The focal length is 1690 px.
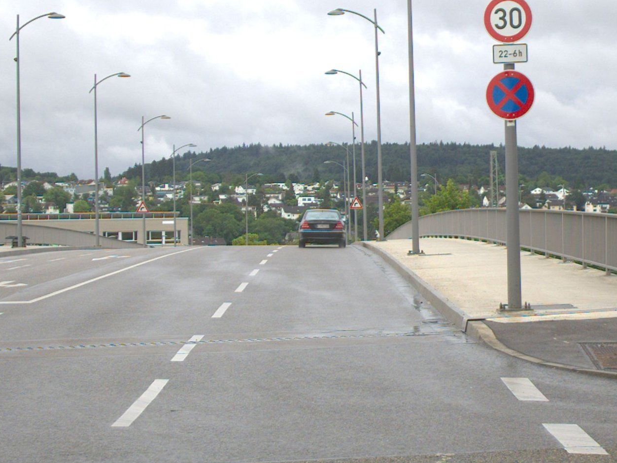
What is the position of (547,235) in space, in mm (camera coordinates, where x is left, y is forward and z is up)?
(-5193, 36589, -97)

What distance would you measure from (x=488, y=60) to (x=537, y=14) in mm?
793

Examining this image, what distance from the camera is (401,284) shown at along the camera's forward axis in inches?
1211

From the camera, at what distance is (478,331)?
19.5 meters

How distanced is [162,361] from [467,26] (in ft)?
19.6

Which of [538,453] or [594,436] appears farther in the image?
[594,436]

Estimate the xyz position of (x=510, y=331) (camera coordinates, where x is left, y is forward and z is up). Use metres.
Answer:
(-2.20, 18.32, -1.08)

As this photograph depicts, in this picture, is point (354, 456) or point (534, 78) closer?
point (354, 456)

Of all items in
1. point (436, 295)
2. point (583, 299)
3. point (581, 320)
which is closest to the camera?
point (581, 320)

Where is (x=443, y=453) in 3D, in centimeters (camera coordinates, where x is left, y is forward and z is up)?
(-87, 1091, -143)

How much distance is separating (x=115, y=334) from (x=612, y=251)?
36.0ft

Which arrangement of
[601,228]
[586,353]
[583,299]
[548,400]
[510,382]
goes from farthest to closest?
1. [601,228]
2. [583,299]
3. [586,353]
4. [510,382]
5. [548,400]

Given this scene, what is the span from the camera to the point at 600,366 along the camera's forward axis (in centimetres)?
1625

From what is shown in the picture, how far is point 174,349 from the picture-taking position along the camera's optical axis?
58.5ft

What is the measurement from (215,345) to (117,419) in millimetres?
6101

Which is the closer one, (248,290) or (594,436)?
(594,436)

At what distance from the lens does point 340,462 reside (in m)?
10.6

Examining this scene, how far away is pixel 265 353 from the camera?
17.3 metres

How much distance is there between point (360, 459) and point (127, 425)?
229cm

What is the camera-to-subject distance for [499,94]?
20040 mm

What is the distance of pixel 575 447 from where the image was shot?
1126 centimetres

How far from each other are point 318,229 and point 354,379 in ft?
145

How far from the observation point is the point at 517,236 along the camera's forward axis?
42.8 m
